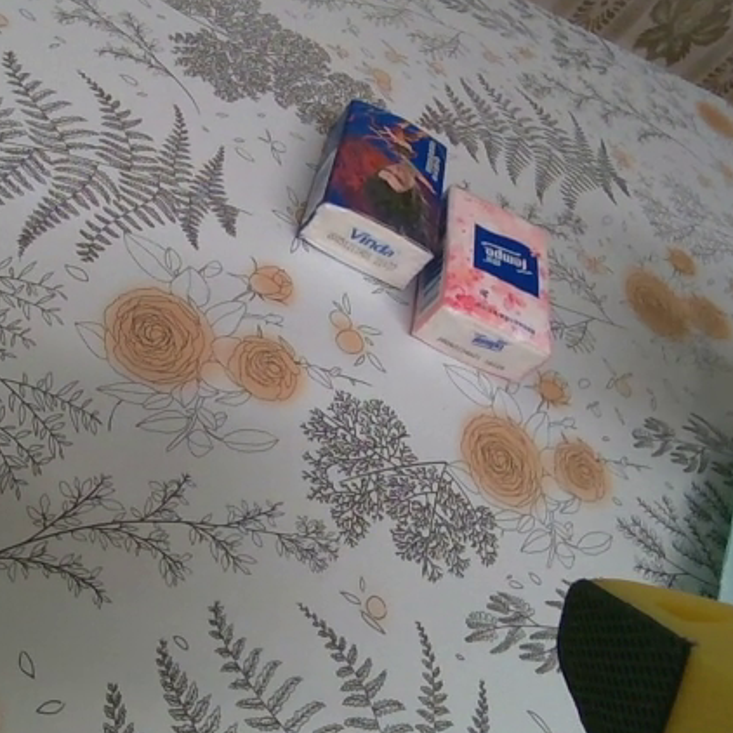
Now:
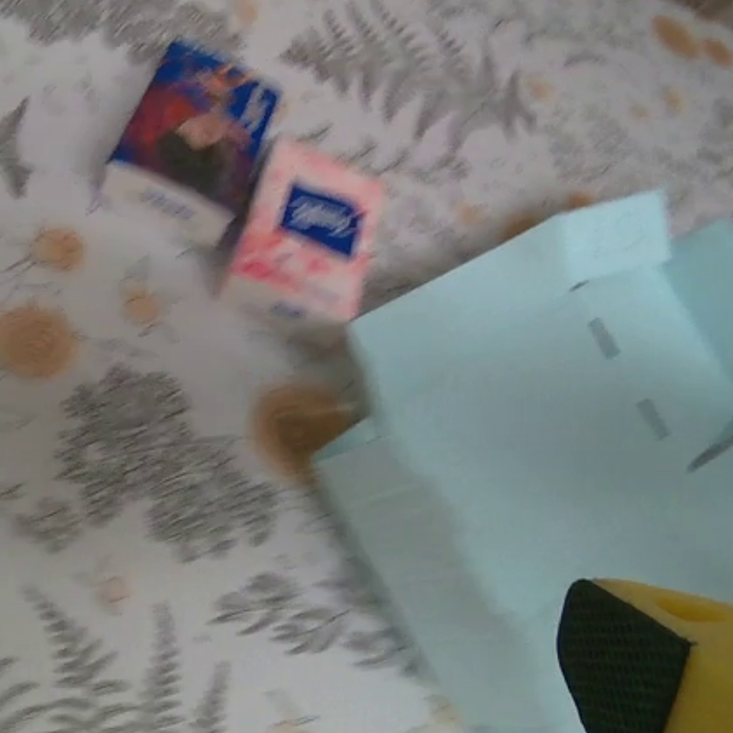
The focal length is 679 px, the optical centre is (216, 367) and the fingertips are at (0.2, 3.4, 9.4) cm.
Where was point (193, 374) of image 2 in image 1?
[404, 402]
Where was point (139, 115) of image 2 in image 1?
[340, 162]
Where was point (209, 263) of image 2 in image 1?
[399, 301]
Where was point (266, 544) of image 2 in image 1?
[495, 564]
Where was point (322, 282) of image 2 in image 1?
[519, 315]
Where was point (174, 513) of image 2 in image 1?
[413, 533]
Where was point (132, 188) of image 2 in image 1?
[336, 229]
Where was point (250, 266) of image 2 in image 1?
[460, 299]
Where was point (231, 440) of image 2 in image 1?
[447, 464]
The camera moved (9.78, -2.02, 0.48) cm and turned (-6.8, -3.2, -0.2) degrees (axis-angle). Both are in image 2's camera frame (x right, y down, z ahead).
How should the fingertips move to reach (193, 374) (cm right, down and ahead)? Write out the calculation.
In image 1: (404, 402)
Lens distortion: small
Corrected for the turn = (404, 402) rotated by (6.8, 3.2, 0.2) degrees = (446, 322)
Disparity in x = 446 − 193 = 253 px
Pixels from centre = 446 − 216 = 230 px
Depth = (focal length × move right − pixels from centre × move ahead) / disparity = (679 × 9.78 − 230 × 0.48) / 253 = (6640.62 − 110.4) / 253 = 6530.22 / 253 = 25.8 cm
Right of the camera = (x − centre x) × depth / focal length = (193 − 216) × 25.8 / 679 = -0.9 cm
Down from the camera = (y − centre y) × depth / focal length = (374 − 367) × 25.8 / 679 = 0.3 cm
From the fingertips = (right, down, depth) − fingertips = (-0.9, 0.3, 25.8) − (0.2, 3.4, 9.4) = (-1.1, -3.1, 16.4) cm
Between the fingers? no
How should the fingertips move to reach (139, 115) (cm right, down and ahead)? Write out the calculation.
In image 1: (340, 162)
Lens distortion: small
Corrected for the turn = (340, 162) rotated by (6.8, 3.2, 0.2) degrees = (387, 68)
Disparity in x = 387 − 139 = 248 px
Pixels from centre = 387 − 216 = 171 px
Depth = (focal length × move right − pixels from centre × move ahead) / disparity = (679 × 9.78 − 171 × 0.48) / 248 = (6640.62 − 82.08) / 248 = 6558.54 / 248 = 26.4 cm
Right of the camera = (x − centre x) × depth / focal length = (139 − 216) × 26.4 / 679 = -3.0 cm
Down from the camera = (y − centre y) × depth / focal length = (115 − 367) × 26.4 / 679 = -9.8 cm
From the fingertips = (right, down, depth) − fingertips = (-3.0, -9.8, 26.4) − (0.2, 3.4, 9.4) = (-3.2, -13.2, 17.0) cm
Between the fingers? no
